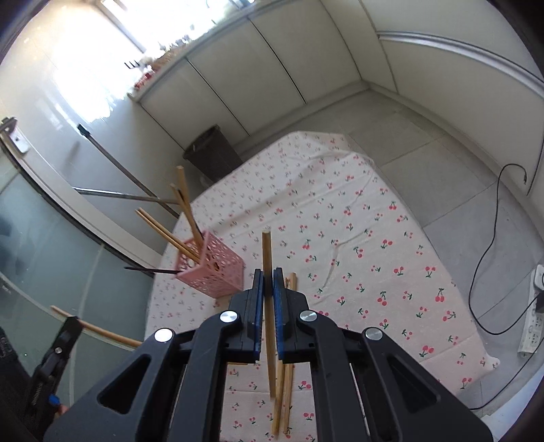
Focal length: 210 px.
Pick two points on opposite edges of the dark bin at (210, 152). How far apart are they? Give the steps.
Physical size ≈ 21.4 cm
Edges: (196, 167), (229, 143)
Size in pixels = √((229 − 196)² + (167 − 143)²) = 41 px
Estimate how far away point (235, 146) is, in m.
1.263
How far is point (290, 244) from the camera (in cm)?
35.1
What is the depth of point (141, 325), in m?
0.459
